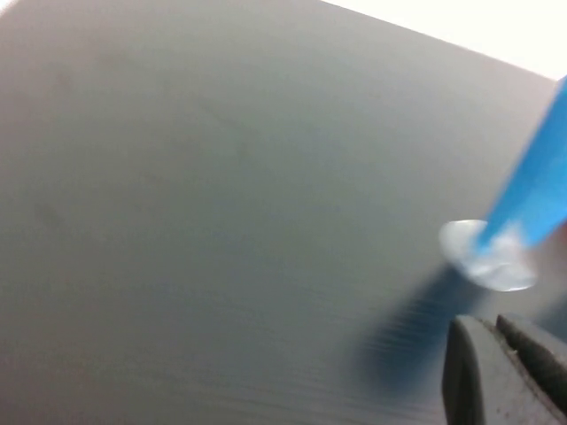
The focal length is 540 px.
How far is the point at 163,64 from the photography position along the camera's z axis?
348 mm

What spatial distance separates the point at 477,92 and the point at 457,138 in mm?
121

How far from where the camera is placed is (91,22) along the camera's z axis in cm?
35.9

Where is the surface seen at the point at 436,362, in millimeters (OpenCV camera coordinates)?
(65, 63, 235)

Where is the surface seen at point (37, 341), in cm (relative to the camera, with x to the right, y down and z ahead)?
(-8.0, 4.0, 17.6)

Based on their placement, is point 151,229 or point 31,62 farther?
point 31,62

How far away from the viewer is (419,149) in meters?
0.383

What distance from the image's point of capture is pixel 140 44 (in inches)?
14.11

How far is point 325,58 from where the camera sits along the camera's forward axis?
0.449m

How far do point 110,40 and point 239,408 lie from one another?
0.862 feet

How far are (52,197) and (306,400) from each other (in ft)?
0.434

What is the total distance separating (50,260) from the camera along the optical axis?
202mm

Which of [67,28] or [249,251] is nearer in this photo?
[249,251]

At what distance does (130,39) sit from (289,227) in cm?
18.6

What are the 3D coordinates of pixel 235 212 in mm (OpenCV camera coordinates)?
(-24, -2, 260)

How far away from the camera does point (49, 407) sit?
0.531 feet

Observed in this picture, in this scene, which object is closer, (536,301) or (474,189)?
(536,301)

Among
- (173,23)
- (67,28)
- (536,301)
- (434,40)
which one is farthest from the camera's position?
(434,40)

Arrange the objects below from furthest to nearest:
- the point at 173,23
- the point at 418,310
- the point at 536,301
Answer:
1. the point at 173,23
2. the point at 536,301
3. the point at 418,310

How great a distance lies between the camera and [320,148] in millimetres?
335

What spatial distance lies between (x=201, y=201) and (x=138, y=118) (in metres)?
0.070

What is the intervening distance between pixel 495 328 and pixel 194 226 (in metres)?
0.162

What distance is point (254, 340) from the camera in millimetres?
207
